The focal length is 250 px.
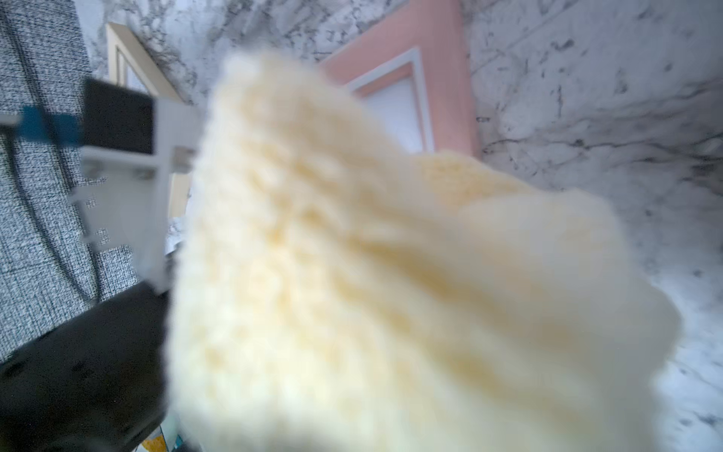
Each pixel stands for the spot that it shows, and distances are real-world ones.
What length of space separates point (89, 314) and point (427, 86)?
0.644 feet

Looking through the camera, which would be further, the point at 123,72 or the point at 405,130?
the point at 123,72

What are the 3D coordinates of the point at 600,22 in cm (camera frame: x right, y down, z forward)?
(9.8, -7.3, 10.0)

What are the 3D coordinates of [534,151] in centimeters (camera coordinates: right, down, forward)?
(8.6, -3.1, 12.0)

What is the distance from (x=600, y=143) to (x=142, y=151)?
0.204m

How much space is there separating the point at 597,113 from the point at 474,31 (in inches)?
2.54

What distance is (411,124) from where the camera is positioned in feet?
0.483

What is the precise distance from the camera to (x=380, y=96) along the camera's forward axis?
0.156m

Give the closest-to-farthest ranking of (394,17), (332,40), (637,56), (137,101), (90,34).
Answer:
(637,56), (137,101), (394,17), (332,40), (90,34)

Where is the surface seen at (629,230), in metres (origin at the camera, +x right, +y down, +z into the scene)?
(0.117, 0.004, 0.107)

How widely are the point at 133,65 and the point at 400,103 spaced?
0.364 meters

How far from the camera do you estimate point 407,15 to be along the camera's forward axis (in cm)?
13.8

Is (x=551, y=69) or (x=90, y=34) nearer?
(x=551, y=69)

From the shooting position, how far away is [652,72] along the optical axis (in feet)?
0.311

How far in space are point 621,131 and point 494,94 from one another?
5.1cm

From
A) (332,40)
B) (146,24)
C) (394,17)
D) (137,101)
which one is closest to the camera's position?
(137,101)

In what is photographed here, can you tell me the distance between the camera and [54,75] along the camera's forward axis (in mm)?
463

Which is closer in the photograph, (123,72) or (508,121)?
(508,121)

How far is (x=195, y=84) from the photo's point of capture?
28.3 cm

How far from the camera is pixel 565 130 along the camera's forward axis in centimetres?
11.3

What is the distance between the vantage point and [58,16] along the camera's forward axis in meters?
0.448

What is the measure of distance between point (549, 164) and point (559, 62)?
40 mm

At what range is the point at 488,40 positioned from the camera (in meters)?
0.121
